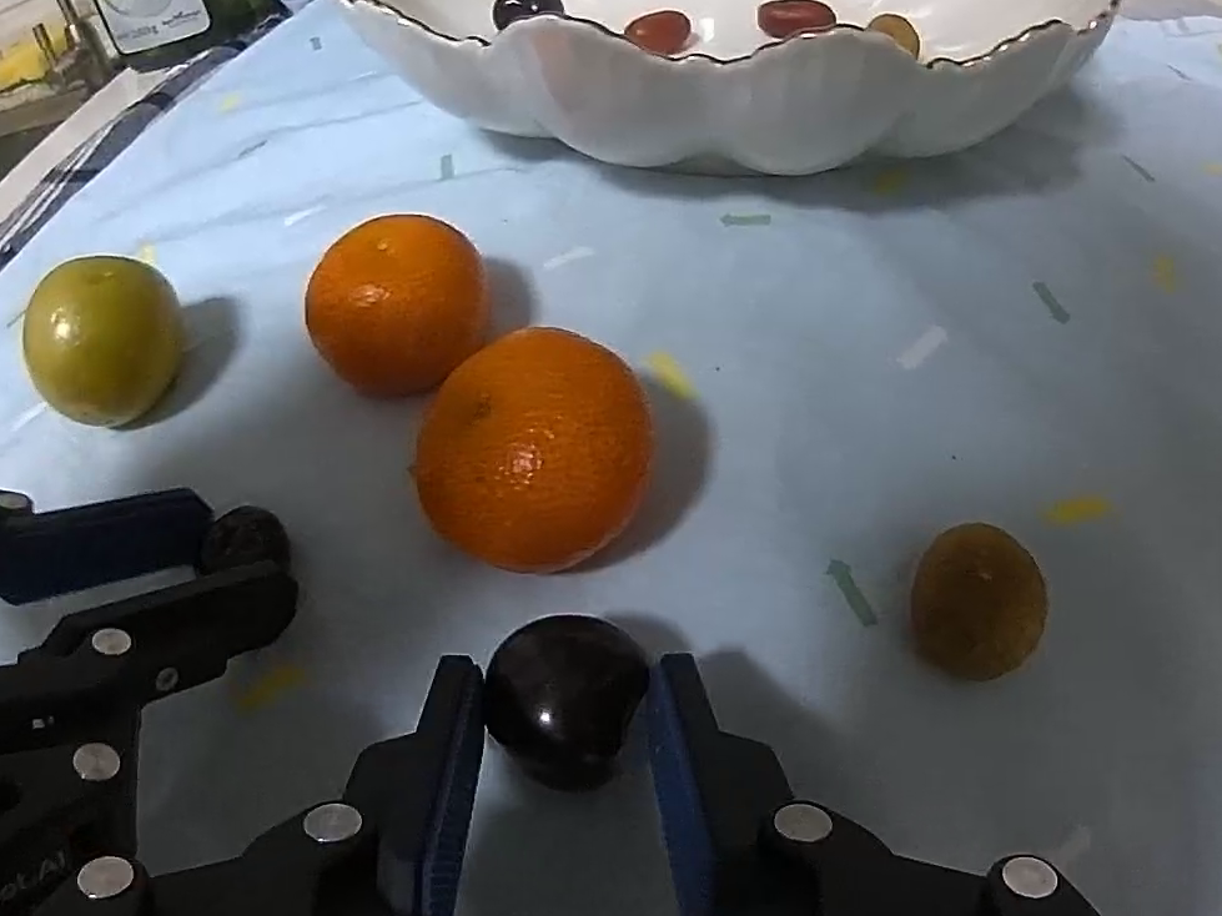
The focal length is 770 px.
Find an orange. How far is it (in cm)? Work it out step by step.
Location: (537, 436)
Opposite edges: (482, 560), (591, 341)
Size in the image = √((591 − 482)² + (560 − 341)²) = 245 px
Actual size ≈ 4.5 cm
Depth = focal length × actual size ÷ size in the image = 770 × 4.5 ÷ 245 = 14.1 cm
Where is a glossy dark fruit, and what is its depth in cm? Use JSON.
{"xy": [564, 683], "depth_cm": 11.8}
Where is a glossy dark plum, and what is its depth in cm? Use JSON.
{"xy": [523, 1], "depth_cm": 26.8}
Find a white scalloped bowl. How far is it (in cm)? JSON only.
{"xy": [1007, 13], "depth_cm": 21.9}
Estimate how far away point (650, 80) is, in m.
0.160
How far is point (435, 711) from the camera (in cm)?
10.5
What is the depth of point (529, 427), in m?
0.131
